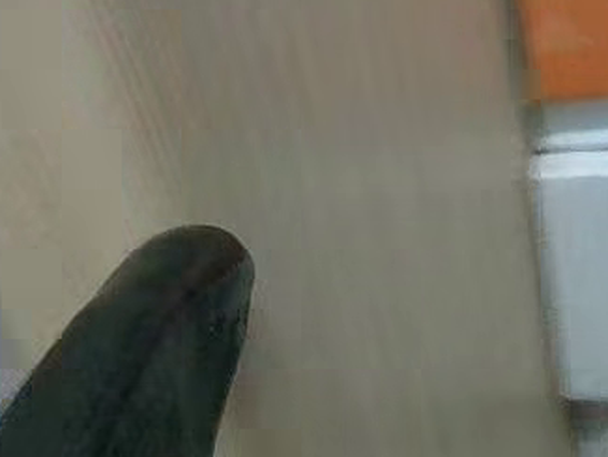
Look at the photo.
distance from camera to the spot at (70,364) = 70 mm.
range to the spot at (92,23) = 128 mm.
the spot at (519,6) distance to camera = 340 mm.
estimated depth of the spot at (188,293) = 82 mm.
Euclidean the spot at (70,364)–the spot at (519,6) = 317 mm.
distance from camera to the spot at (274,21) = 179 mm.
